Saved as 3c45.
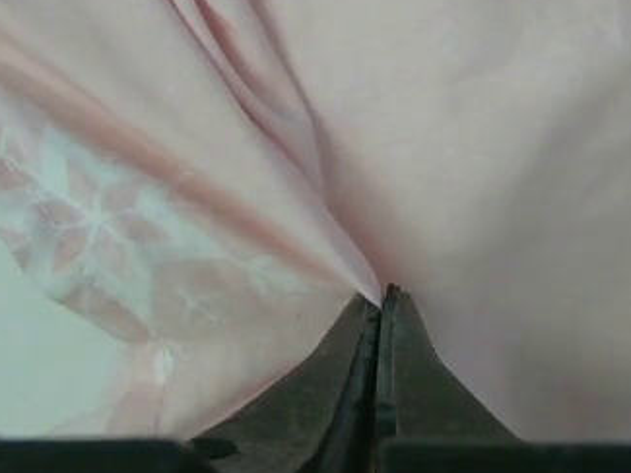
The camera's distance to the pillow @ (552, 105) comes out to 6.1 inches.
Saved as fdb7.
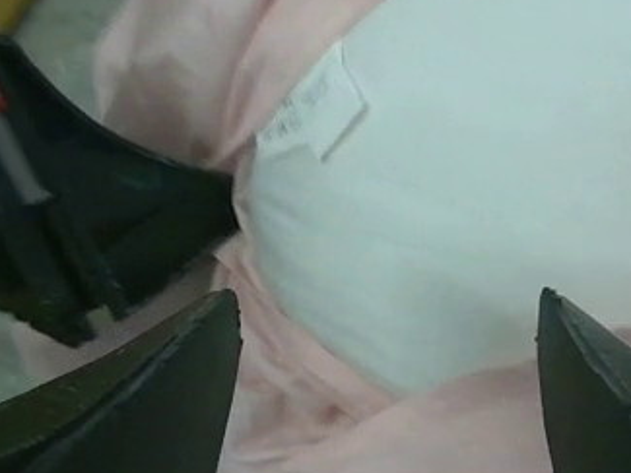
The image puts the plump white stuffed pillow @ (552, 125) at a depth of 8.3 inches.
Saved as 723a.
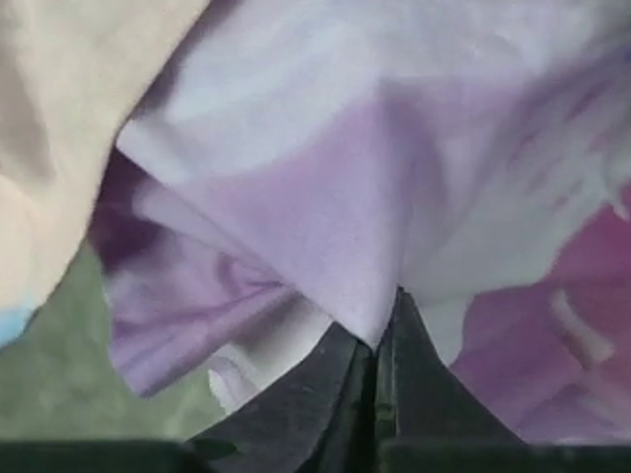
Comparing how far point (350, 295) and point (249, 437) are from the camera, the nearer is point (249, 437).
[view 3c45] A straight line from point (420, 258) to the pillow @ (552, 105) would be 1.7 inches long.
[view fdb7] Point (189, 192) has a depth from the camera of 11.6 inches.
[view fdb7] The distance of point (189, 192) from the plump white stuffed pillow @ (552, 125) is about 5.6 inches.
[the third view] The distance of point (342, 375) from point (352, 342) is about 0.6 inches.
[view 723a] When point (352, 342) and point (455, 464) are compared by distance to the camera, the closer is point (455, 464).
